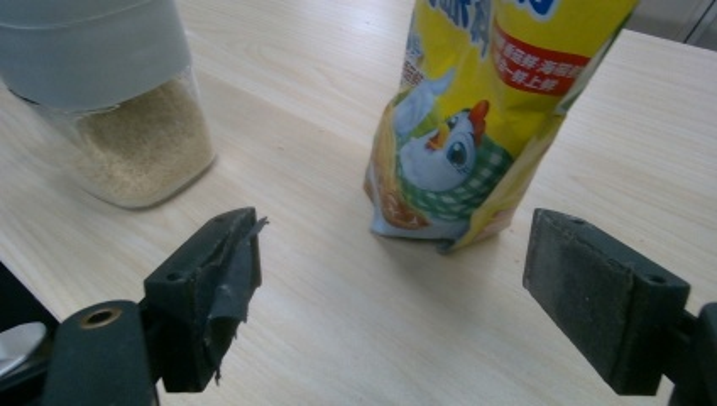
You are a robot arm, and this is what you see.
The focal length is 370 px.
Query: Between the pouch at (492,110) and pixel (367,308), which is at greater depth?
Result: Pixel (367,308)
Query: Let me know the depth of the jar at (119,87). (in cm)
Result: 15.4 cm
Query: the depth at pixel (142,170) in cm?
Result: 19.8 cm
Query: Of pixel (186,295) and pixel (112,49), which sits deeper in the scene?
Result: Pixel (112,49)
Query: Can you estimate how far the pouch at (492,110) is from pixel (112,49) in cm?
Result: 14.7 cm
Query: Find the depth of pixel (75,259). (in cm)
Result: 19.0 cm
